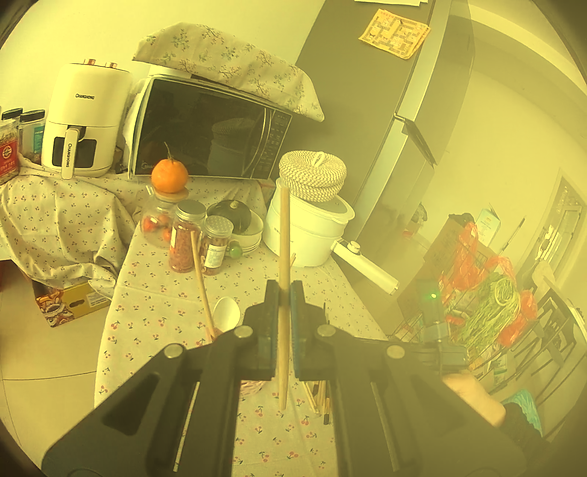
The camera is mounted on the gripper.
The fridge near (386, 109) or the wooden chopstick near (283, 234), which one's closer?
The wooden chopstick.
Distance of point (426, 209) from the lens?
248.7 centimeters.
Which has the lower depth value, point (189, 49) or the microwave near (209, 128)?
Point (189, 49).
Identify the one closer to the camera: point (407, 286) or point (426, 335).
Point (426, 335).
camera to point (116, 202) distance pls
45.6 centimeters.
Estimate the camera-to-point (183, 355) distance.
6.3 centimeters.
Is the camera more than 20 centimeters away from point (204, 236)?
Yes.
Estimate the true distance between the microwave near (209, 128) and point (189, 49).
22.5 centimeters.
